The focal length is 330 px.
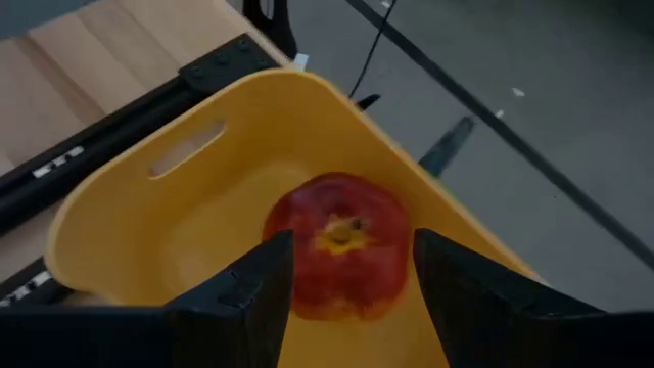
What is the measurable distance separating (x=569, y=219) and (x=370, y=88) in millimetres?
910

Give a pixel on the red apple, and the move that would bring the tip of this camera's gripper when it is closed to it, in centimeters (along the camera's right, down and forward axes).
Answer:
(339,257), offset (-0.6, 1.0, 3.0)

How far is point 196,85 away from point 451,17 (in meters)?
1.617

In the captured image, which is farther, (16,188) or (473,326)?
(16,188)

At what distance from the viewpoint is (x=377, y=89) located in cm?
129.9

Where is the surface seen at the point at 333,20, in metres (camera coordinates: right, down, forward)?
(0.019, -0.698, 1.384)

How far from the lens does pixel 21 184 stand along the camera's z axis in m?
0.190

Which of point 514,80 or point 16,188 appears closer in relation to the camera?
point 16,188

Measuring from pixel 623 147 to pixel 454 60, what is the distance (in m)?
0.824

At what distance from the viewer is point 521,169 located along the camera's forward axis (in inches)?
50.65

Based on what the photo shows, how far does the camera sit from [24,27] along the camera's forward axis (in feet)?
0.810

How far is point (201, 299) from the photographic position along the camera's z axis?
0.061m

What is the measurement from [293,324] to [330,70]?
3.959ft

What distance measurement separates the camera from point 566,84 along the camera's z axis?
1493mm

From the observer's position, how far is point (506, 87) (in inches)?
56.02

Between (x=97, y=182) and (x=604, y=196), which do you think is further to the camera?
(x=604, y=196)

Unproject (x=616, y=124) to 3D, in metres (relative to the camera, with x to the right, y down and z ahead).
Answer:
(1.281, -0.280, 1.457)

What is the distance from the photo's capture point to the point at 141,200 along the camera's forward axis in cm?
16.7
